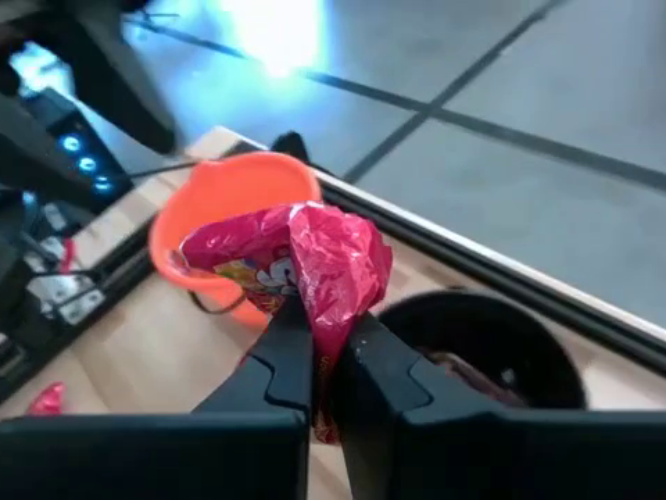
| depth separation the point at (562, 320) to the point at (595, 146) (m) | 1.3 |
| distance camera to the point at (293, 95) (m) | 2.4 |
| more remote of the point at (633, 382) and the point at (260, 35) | point at (260, 35) |
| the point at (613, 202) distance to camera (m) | 1.5 |
